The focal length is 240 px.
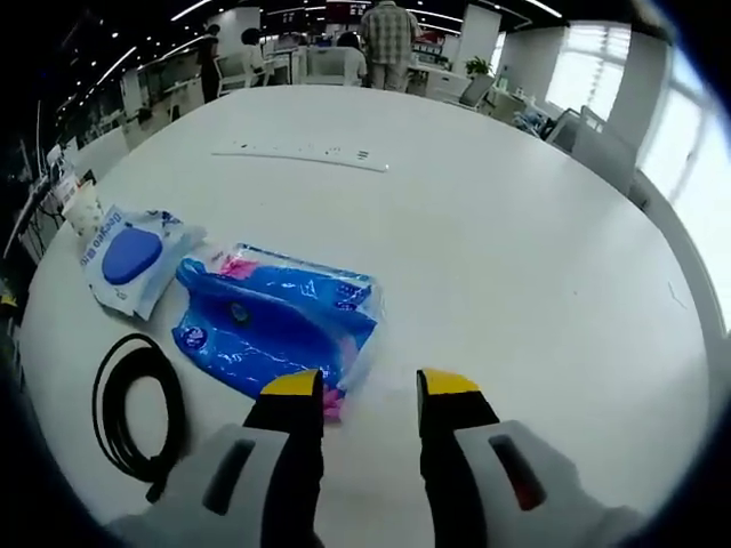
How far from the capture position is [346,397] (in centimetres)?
12.9

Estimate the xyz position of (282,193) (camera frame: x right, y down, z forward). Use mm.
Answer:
(-93, -84, 241)

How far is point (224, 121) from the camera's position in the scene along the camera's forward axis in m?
0.414

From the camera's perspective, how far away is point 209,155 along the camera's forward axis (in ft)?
0.989

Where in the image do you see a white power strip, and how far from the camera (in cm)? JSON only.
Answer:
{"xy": [303, 152], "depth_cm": 30.4}

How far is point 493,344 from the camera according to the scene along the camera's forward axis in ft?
0.515

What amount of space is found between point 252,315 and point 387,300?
0.306 ft

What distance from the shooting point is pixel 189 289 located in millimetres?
127

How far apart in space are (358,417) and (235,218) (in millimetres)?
208

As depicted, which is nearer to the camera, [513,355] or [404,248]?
[513,355]

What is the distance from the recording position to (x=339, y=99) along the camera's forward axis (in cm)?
51.9

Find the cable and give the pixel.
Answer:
[137,405]

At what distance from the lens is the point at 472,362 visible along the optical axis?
0.148m

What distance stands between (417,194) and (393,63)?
2.307m

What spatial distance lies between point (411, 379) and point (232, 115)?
66.0cm

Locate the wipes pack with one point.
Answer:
[129, 257]

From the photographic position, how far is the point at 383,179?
271 millimetres

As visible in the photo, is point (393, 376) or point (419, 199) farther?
point (419, 199)

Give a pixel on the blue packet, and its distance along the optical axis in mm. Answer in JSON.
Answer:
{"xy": [274, 325], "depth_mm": 128}

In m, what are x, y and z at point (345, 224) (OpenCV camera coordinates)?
(-0.021, -0.042, 0.218)

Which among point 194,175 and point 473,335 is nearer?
point 473,335
